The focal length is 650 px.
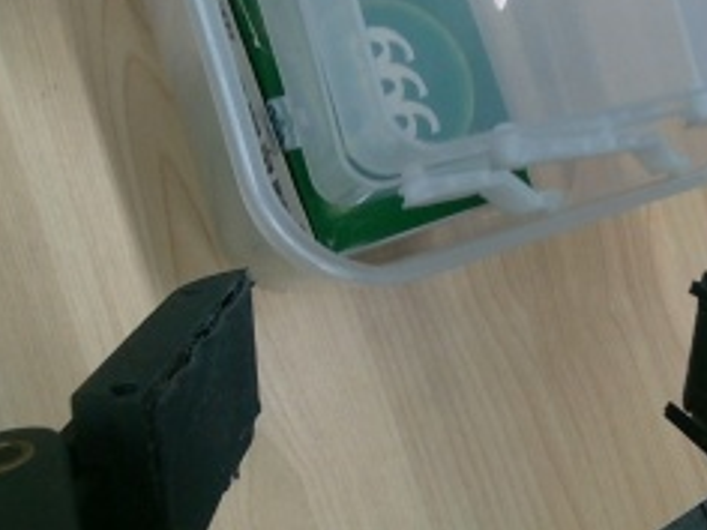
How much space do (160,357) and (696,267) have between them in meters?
0.326

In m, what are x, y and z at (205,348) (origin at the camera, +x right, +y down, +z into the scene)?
(-0.018, 0.010, 0.083)

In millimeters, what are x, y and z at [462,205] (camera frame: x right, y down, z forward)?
(34, -18, 199)

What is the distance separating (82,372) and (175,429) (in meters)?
0.175

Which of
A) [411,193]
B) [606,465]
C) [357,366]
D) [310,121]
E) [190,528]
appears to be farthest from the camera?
[606,465]

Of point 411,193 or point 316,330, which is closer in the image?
point 411,193

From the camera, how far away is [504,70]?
0.203 metres

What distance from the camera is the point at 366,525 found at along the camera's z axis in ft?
0.845

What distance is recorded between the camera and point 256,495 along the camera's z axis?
24.6cm

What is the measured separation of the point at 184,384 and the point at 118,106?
0.197m

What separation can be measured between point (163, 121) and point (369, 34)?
0.319ft

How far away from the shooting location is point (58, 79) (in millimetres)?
241

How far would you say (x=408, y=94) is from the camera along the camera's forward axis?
0.632 feet

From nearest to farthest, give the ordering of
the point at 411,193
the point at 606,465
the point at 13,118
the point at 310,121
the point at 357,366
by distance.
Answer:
the point at 411,193 → the point at 310,121 → the point at 13,118 → the point at 357,366 → the point at 606,465

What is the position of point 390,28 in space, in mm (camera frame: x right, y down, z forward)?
(12, -70, 194)

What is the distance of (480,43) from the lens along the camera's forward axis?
202 millimetres

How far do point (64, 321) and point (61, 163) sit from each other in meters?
0.056

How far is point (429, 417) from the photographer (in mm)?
272

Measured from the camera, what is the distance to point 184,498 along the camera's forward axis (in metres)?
0.076

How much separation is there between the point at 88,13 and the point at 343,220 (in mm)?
138

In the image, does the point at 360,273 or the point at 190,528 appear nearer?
the point at 190,528

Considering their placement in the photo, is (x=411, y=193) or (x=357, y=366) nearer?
(x=411, y=193)

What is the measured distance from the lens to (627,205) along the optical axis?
0.212 meters
